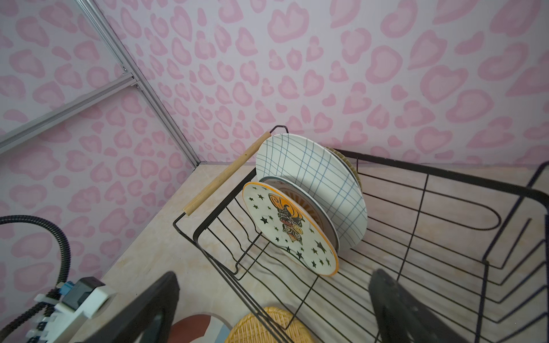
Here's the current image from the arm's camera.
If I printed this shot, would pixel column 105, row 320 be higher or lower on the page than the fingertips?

Pixel column 105, row 320 is lower in the shot.

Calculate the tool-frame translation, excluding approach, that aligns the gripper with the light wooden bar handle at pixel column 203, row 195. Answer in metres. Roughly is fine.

Go 0.13 m left and 0.12 m down.

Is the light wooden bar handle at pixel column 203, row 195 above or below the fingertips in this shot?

The light wooden bar handle at pixel column 203, row 195 appears above the fingertips in the shot.

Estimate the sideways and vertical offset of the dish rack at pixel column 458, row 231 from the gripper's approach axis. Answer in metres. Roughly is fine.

Go 0.35 m right and 0.17 m down.

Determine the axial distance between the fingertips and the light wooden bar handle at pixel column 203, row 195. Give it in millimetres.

256 mm in the pointing direction.

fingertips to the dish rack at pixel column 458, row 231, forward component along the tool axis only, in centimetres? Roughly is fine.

Around 21 cm forward.

